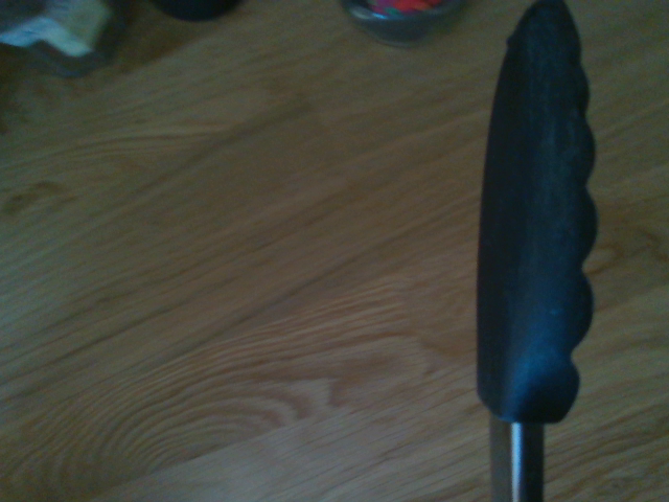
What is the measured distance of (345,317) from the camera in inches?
12.63

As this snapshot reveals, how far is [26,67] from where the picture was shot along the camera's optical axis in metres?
0.370

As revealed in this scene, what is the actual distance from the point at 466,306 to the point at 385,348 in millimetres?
45

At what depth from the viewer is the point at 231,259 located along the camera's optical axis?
336 mm

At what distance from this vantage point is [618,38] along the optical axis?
31.3cm

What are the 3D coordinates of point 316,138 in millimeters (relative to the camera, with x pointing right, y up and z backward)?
(-10, 57, -337)

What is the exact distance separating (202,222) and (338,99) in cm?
9.8

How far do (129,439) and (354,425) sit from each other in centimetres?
11.8

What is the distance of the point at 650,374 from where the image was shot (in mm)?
292

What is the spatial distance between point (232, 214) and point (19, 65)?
158 millimetres

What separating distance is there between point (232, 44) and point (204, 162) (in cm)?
6.8

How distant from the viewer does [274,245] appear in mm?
333

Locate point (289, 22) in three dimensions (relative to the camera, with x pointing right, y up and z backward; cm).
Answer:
(-2.6, 12.1, -34.8)

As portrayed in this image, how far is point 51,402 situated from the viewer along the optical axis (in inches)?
13.42

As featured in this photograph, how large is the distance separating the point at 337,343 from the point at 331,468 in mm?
60

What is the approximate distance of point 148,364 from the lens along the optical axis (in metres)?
0.335

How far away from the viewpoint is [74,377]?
0.341 m

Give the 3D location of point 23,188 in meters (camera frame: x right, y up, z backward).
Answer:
(-0.176, 0.032, -0.361)
